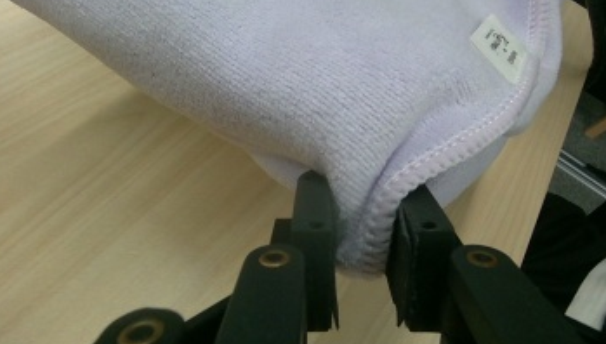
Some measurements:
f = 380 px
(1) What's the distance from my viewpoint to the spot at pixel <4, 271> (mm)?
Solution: Approx. 174 millimeters.
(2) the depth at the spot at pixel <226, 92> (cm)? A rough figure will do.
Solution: Approx. 10 centimeters.
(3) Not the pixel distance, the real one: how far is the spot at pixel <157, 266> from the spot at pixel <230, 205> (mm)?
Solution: Approx. 48 millimeters.
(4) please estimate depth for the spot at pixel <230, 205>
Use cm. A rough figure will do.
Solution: Approx. 21 centimeters.
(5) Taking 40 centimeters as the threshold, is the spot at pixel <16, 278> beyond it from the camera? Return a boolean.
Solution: False
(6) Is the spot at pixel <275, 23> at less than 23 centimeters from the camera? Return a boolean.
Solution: True
